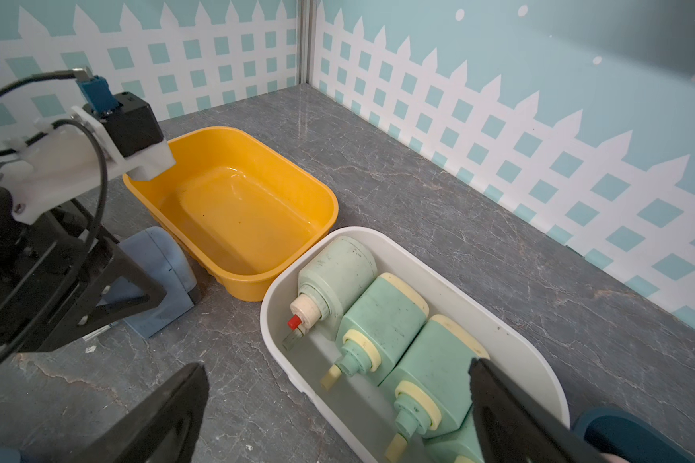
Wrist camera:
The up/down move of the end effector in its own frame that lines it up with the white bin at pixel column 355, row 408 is 15.7 cm down.
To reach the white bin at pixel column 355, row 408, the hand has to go right.
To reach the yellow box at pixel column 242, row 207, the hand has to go left.
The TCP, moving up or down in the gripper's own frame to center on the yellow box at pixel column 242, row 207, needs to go 5.4 cm down.
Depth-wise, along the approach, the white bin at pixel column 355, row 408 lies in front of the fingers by 8.9 cm.
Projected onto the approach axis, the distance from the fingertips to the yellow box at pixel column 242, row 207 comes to 29.0 cm.
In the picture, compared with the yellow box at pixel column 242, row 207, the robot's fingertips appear lower.
